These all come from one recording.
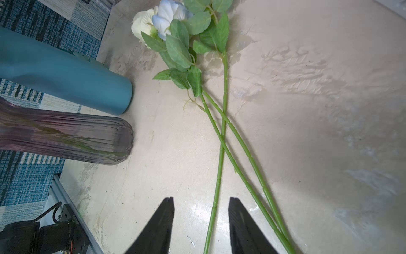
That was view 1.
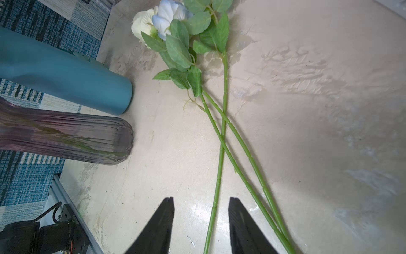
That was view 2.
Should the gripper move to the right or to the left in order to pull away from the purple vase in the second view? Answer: right
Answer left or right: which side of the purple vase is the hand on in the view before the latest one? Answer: right
